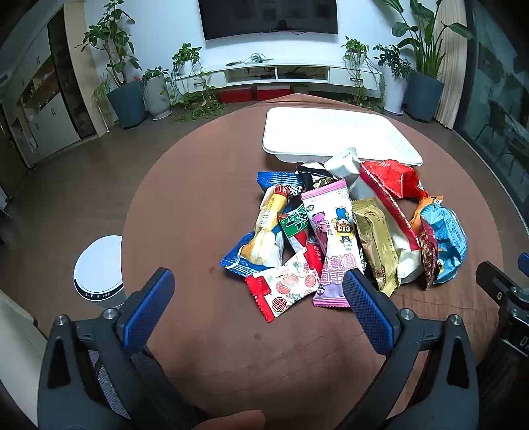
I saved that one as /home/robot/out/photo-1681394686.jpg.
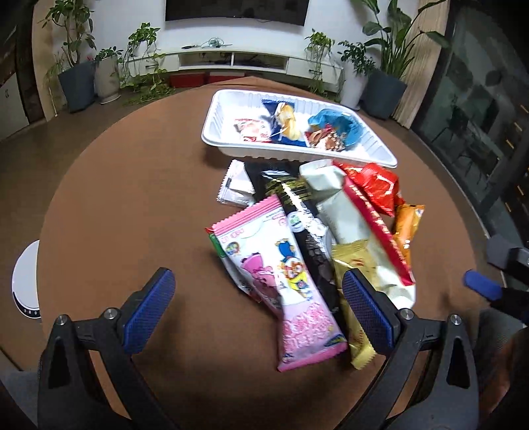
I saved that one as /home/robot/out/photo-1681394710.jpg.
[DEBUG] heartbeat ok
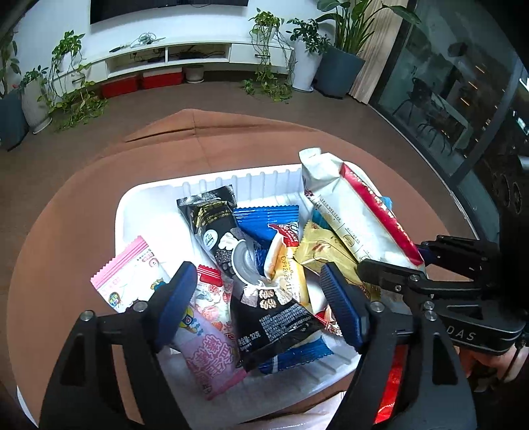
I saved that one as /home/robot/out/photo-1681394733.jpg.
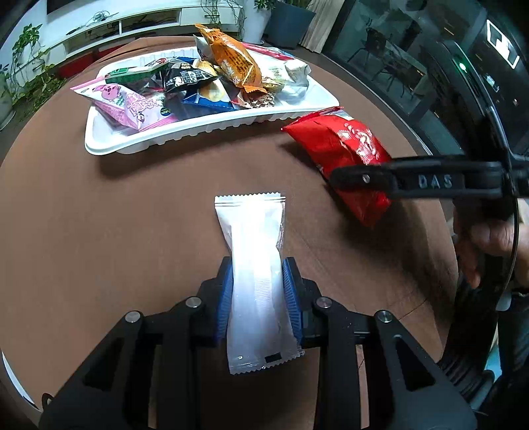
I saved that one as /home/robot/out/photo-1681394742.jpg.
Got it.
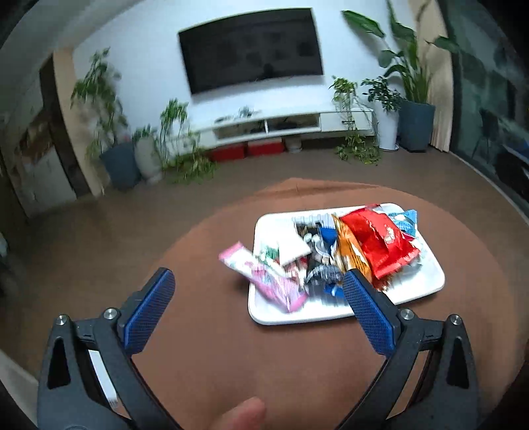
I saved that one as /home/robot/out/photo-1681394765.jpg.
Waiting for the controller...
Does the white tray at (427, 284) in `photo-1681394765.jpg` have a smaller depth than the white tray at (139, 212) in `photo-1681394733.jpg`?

no

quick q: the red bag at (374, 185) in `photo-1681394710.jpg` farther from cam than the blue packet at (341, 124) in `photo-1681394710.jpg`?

no

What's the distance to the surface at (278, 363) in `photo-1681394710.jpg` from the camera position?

around 136 millimeters

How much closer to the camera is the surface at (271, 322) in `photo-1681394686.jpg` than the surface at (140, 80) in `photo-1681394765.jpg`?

1388 millimeters

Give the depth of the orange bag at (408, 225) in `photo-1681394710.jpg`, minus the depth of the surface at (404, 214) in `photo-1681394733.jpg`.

-37 millimeters

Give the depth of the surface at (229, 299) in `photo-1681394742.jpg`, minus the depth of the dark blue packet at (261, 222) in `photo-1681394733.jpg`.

-66 millimeters

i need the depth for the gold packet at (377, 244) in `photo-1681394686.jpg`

around 166 millimeters

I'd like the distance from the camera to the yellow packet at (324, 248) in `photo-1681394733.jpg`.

around 142 millimeters

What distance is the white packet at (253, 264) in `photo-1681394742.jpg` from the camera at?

around 112 millimeters

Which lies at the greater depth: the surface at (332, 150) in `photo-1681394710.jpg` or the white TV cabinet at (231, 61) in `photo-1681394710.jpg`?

the white TV cabinet at (231, 61) in `photo-1681394710.jpg`

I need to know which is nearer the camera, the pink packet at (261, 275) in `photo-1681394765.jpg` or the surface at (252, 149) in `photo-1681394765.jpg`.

the pink packet at (261, 275) in `photo-1681394765.jpg`

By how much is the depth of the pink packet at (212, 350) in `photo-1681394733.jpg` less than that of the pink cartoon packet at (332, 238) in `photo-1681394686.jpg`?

73 millimeters

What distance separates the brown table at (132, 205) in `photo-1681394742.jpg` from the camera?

around 122 millimeters

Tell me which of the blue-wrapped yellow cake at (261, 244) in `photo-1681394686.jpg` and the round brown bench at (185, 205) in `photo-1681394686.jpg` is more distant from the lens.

the round brown bench

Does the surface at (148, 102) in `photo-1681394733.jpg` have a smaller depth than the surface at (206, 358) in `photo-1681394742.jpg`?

no

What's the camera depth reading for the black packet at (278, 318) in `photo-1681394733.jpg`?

around 110 millimeters

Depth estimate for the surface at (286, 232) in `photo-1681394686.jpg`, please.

around 203 millimeters

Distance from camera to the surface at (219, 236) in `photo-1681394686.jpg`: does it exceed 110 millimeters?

yes

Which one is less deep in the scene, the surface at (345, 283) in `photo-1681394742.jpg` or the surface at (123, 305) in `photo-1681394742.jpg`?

the surface at (123, 305) in `photo-1681394742.jpg`

